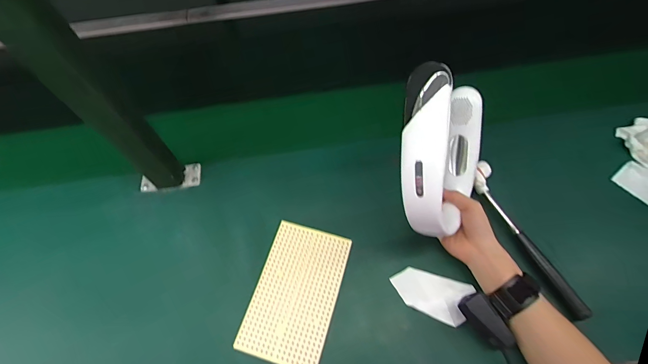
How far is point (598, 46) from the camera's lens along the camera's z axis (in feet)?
1.484

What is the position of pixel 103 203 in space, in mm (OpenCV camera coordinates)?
(-372, 37, 571)

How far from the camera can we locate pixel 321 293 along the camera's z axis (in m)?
0.483

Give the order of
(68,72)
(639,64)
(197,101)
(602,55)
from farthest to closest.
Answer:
(197,101) → (602,55) → (639,64) → (68,72)

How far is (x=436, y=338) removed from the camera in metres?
0.445

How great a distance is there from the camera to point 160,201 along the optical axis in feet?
1.835

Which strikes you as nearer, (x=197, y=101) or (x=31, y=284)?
(x=31, y=284)

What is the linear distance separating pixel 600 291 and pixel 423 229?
0.321 m

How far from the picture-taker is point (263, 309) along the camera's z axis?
476 millimetres

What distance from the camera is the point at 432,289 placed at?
1.552 ft

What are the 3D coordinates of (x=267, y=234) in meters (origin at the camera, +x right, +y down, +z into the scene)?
(-0.091, 0.085, 0.544)

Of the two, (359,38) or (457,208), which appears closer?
(457,208)

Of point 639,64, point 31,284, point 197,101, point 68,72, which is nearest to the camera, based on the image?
point 68,72

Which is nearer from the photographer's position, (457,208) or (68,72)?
(68,72)

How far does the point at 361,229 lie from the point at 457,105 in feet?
0.763

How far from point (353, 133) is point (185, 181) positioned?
31.2cm

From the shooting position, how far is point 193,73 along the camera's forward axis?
2.277ft

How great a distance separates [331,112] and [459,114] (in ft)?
0.820

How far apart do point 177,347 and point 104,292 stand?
0.139 metres

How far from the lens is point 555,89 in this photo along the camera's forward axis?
0.654 meters

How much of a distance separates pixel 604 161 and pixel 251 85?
65.0 centimetres

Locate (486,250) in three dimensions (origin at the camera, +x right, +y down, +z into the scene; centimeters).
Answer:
(21.4, 9.0, 44.6)

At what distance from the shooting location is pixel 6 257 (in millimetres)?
534
